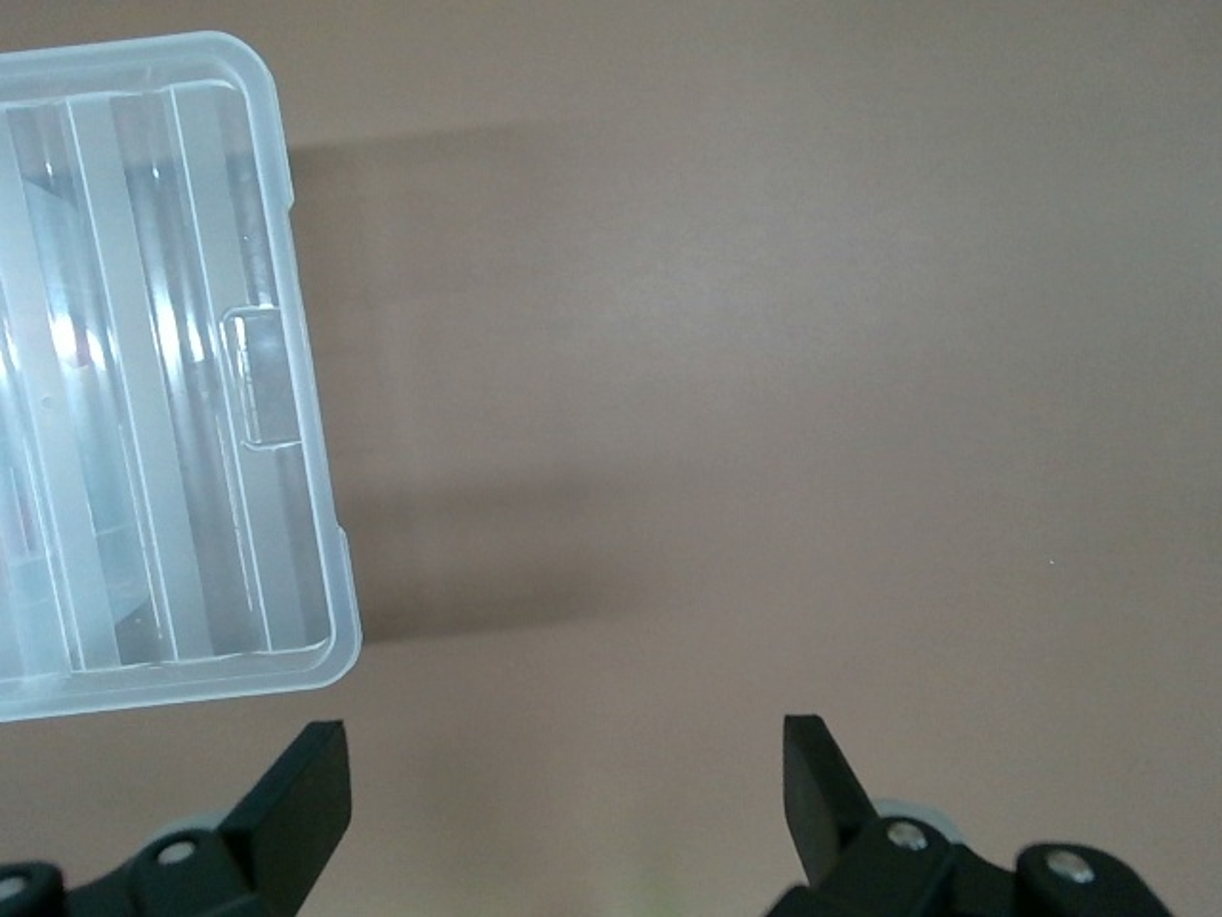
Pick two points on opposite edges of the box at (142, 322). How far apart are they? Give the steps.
Physical size ≈ 40.1 cm
Opposite edges: (114, 44), (182, 700)
Size in pixels = √((182 - 114)² + (700 - 44)²) = 660 px
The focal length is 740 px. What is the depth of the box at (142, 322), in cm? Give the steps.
Distance = focal length · physical size / size in pixels = 740 · 40.1 / 660 = 45.0 cm
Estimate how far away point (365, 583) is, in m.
0.649
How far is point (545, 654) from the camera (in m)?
0.657
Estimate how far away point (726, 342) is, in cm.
61.8
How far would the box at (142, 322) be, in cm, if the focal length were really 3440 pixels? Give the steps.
Distance = focal length · physical size / size in pixels = 3440 · 40.1 / 660 = 209.0 cm
